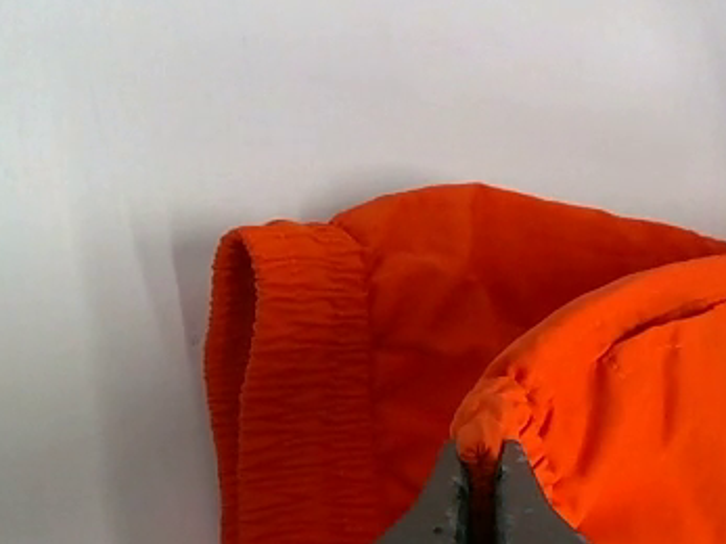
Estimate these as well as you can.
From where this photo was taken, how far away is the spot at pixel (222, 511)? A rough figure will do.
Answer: Roughly 10 in from the viewpoint.
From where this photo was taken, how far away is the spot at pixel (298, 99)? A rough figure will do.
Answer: Roughly 12 in from the viewpoint.
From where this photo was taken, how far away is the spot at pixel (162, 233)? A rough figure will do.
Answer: Roughly 11 in from the viewpoint.
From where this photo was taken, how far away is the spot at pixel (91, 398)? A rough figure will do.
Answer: Roughly 9 in from the viewpoint.
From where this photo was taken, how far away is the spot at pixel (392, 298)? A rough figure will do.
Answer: Roughly 11 in from the viewpoint.
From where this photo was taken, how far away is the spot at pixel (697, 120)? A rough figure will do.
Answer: Roughly 19 in from the viewpoint.
